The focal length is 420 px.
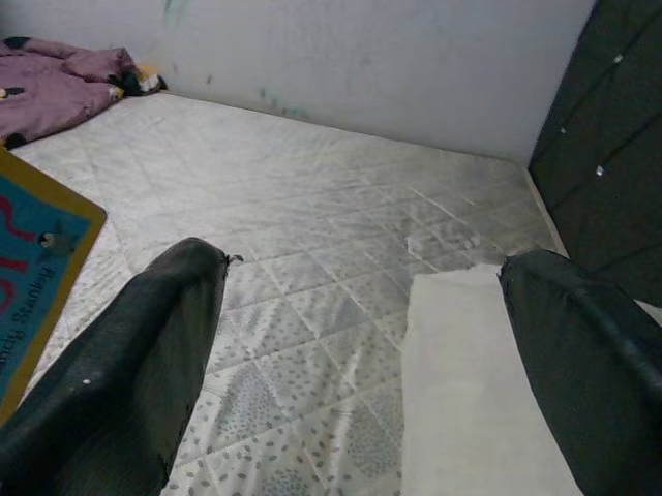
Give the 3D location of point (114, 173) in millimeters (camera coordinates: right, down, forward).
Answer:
(-472, -155, 919)

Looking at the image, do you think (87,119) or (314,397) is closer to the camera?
(314,397)

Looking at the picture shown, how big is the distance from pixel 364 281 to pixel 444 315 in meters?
0.202

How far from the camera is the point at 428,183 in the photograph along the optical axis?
106.4cm

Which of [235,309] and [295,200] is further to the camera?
[295,200]

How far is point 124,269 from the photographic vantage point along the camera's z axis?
0.670 metres

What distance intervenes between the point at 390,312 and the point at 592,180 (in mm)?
503

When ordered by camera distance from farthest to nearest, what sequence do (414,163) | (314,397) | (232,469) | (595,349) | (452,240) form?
(414,163) → (452,240) → (314,397) → (232,469) → (595,349)

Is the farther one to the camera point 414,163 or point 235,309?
point 414,163

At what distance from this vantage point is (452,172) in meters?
1.140

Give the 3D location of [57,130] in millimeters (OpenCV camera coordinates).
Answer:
(-682, -283, 1053)

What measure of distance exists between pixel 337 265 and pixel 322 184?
11.96 inches

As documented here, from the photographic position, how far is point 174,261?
0.081m

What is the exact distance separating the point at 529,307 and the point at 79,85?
4.848ft

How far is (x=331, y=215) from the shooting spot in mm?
882

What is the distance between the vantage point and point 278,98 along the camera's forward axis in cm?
134.2

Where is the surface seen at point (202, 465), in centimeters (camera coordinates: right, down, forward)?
(-13.3, 22.9, 43.7)

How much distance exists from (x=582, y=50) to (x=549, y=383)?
3.885 feet

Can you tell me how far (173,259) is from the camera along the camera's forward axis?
8.1cm

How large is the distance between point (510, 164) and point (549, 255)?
1.239 m

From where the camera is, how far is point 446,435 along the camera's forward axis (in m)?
0.387

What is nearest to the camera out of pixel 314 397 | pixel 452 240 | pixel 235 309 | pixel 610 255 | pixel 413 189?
pixel 314 397

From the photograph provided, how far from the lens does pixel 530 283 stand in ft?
0.291
